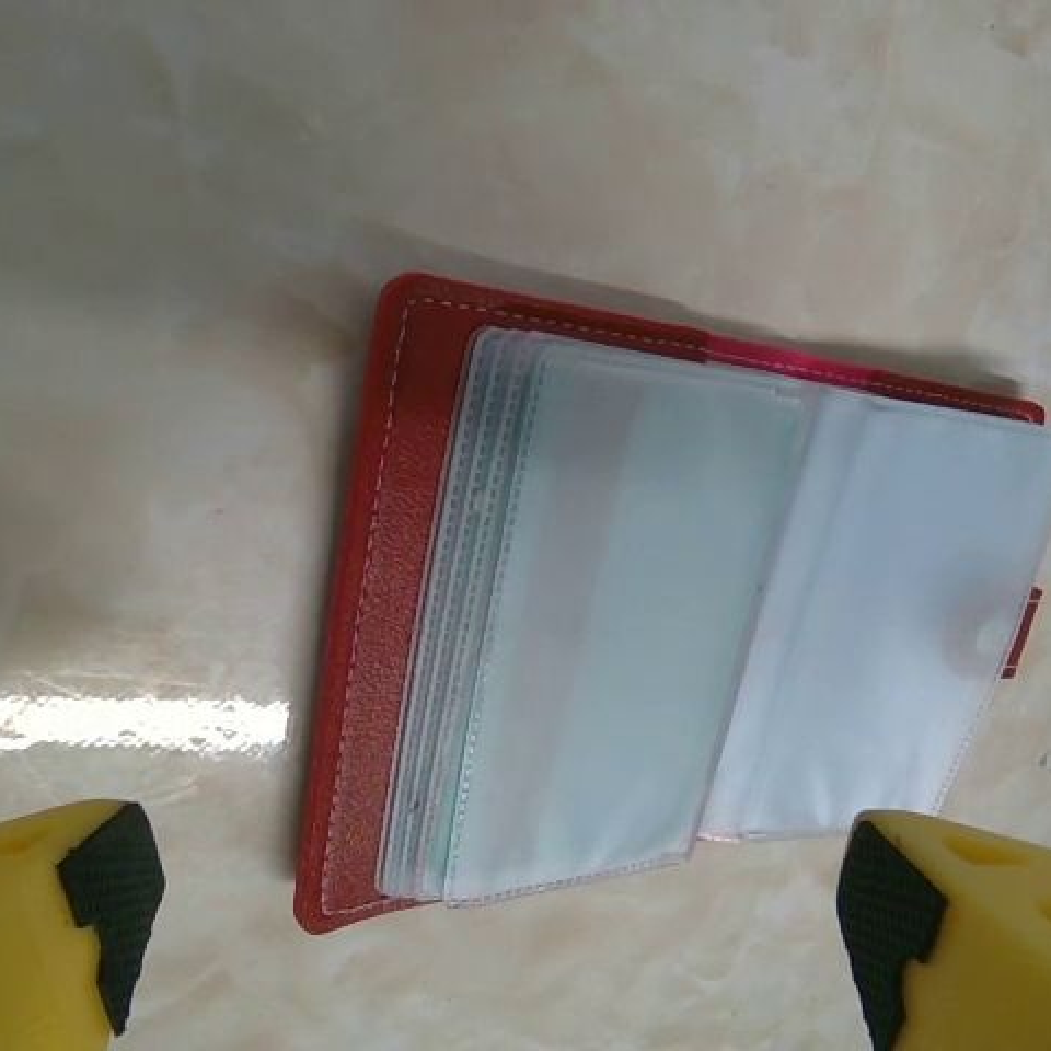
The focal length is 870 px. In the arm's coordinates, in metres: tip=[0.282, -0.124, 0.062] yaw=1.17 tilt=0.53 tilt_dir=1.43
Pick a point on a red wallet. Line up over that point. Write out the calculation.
Red wallet: at (428, 322)
Spot straight below the gripper: (356, 681)
Gap right in the image ≈ 0.013 m
Gap up in the image ≈ 0.052 m
Image right, in the arm's axes = (cos(yaw), sin(yaw)) = (cos(1.17), sin(1.17)) = (0.390, 0.921)
Image up, in the arm's axes = (-sin(yaw), cos(yaw)) = (-0.921, 0.390)
Move = gap right × image right + gap up × image up = 0.013 × (0.390, 0.921) + 0.052 × (-0.921, 0.390) = (-0.043, 0.032) m
Goal = tip + move = (0.282, -0.124) + (-0.043, 0.032) = (0.239, -0.092) m
Length of the move = √((-0.043)² + 0.032²) = 0.054 m
Already lined up (within 0.02 m)? 0.054 ≥ 0.02, so no
